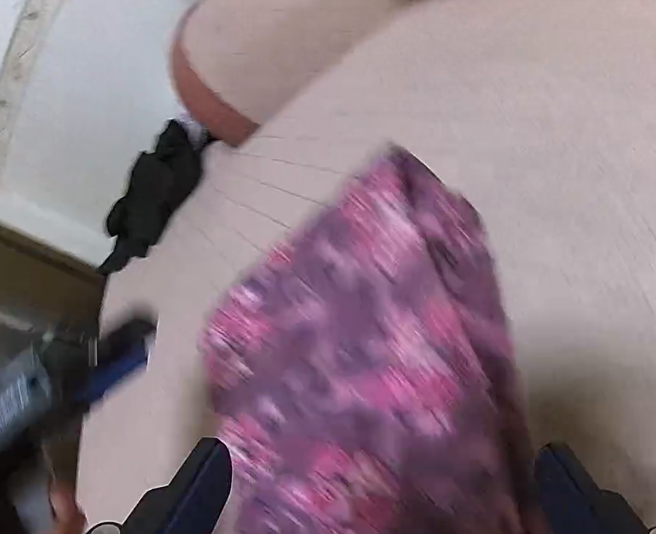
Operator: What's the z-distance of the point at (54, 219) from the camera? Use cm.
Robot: 128.0 centimetres
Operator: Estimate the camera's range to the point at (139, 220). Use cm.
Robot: 76.4 centimetres
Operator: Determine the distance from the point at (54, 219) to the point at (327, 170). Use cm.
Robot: 124.2 centimetres
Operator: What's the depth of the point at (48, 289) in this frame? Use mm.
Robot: 1216 millimetres
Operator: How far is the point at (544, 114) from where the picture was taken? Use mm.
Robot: 258 millimetres
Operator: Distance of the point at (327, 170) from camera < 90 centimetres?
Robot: yep
